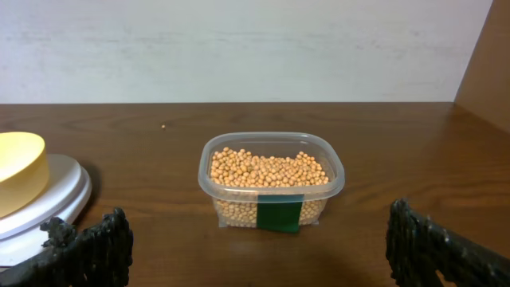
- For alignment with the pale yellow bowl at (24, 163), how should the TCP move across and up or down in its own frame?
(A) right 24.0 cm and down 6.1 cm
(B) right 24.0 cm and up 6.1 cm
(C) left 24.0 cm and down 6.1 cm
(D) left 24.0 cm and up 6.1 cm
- (C)
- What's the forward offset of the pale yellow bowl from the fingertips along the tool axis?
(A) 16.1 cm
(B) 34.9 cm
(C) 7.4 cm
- (A)
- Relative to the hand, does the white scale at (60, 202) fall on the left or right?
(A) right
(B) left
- (B)
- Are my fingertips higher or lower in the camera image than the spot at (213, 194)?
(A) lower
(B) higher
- (A)
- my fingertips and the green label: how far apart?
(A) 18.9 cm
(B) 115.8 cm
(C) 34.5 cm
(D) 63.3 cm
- (A)
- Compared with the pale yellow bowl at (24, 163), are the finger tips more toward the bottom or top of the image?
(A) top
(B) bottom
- (B)
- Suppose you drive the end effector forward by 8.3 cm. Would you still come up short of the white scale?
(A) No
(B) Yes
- (B)
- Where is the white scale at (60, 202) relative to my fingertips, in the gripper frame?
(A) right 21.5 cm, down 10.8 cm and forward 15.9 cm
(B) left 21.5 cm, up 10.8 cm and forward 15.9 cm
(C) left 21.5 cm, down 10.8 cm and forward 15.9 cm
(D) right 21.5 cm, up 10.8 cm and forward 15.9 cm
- (C)
